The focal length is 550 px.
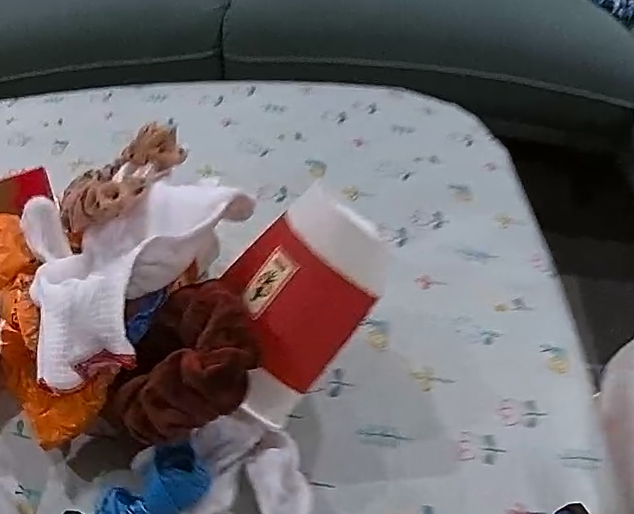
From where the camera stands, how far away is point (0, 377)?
247mm

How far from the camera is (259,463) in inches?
8.27

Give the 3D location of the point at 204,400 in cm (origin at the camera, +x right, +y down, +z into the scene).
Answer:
(-4.0, 5.0, 18.6)

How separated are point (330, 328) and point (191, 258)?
6.1cm

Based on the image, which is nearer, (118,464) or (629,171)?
(118,464)

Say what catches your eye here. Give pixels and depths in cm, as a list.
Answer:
- red cup [315,291]: 21.0 cm
- dark red scrunchie [190,380]: 18.2 cm
- teal sofa [413,25]: 76.6 cm
- blue crumpled glove [146,513]: 18.0 cm

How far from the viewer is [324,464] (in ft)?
0.745

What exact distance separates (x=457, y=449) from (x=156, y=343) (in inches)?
5.57

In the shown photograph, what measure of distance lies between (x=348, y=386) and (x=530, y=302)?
121 mm

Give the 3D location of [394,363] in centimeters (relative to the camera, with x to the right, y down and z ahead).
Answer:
(3.8, 5.2, 26.6)

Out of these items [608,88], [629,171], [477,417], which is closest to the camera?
[477,417]

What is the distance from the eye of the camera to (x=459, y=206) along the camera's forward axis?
13.90 inches

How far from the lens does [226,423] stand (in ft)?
0.696

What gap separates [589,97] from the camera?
0.807m

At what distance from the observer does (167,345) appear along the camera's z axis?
8.17 inches

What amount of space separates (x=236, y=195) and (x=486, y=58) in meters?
0.681

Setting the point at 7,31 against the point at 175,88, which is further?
the point at 7,31

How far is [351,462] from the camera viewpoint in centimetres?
22.9
